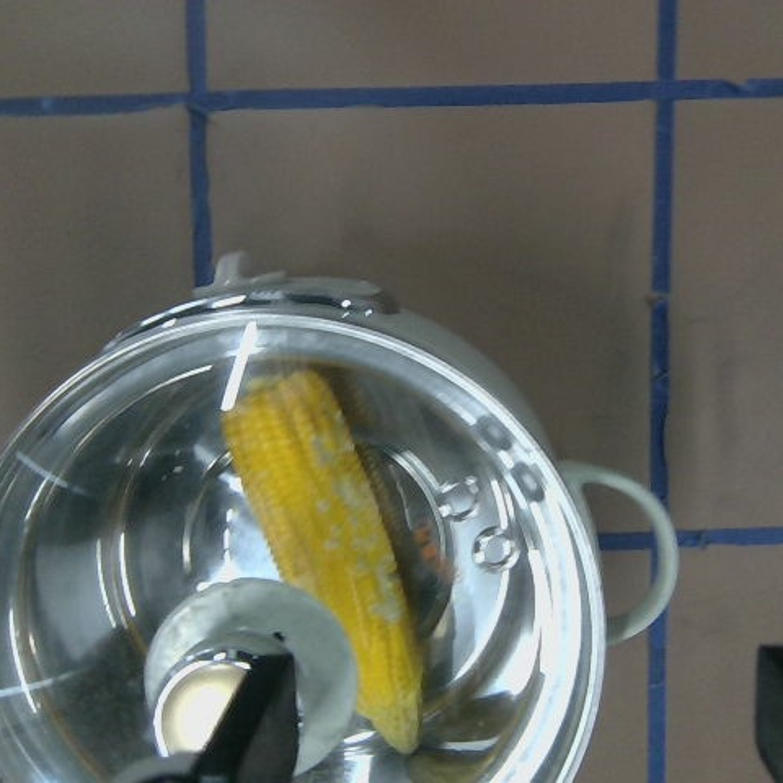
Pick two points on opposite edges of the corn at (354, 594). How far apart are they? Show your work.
Real size: about 17.9 cm
Edge pixels: (263, 380), (417, 739)
Apparent size = sqrt((417 - 263)^2 + (739 - 380)^2) = 391 px
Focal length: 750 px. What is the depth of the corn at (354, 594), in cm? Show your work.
Depth = focal length * real size / apparent size = 750 * 17.9 / 391 = 34.3 cm
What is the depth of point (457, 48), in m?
0.385
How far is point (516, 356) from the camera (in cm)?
40.2
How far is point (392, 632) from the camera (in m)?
0.330
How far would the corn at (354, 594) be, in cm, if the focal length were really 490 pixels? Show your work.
Depth = focal length * real size / apparent size = 490 * 17.9 / 391 = 22.4 cm
